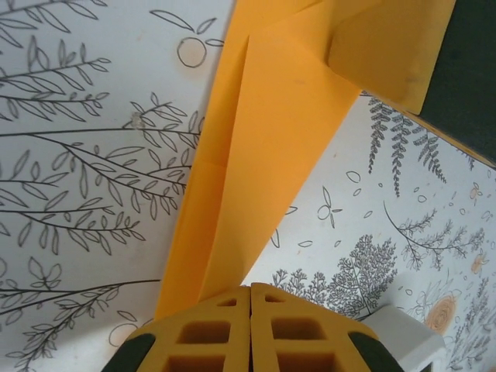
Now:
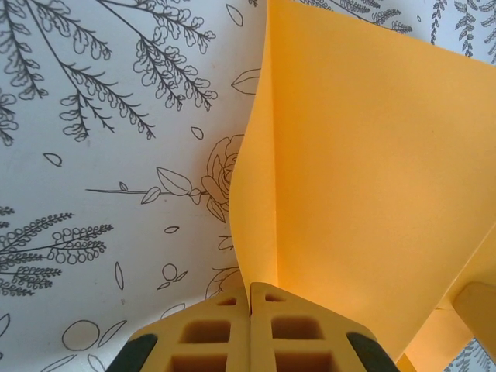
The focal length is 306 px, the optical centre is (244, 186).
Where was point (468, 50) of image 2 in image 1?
out of view
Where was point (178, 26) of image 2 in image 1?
out of view
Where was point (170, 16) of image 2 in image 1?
out of view
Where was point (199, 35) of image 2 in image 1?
out of view
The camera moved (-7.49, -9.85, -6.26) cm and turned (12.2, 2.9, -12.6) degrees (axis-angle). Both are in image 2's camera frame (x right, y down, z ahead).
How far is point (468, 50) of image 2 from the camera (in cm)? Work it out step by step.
In image 1: out of view, so can't triangulate
Estimated depth: about 15.7 cm
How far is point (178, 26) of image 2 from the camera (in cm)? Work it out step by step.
In image 1: out of view, so can't triangulate
Estimated depth: about 8.3 cm
